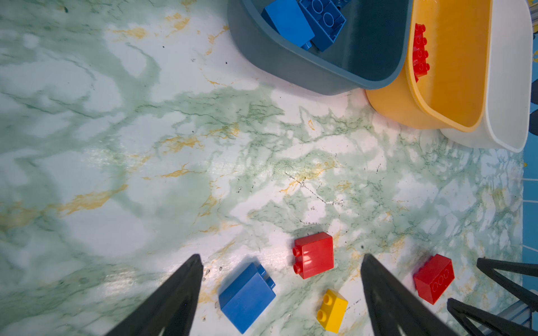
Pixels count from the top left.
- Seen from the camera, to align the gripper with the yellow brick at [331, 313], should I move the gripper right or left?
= right
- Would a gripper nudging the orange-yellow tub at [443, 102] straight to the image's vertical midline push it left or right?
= left
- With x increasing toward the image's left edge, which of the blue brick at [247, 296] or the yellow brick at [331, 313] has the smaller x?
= the yellow brick
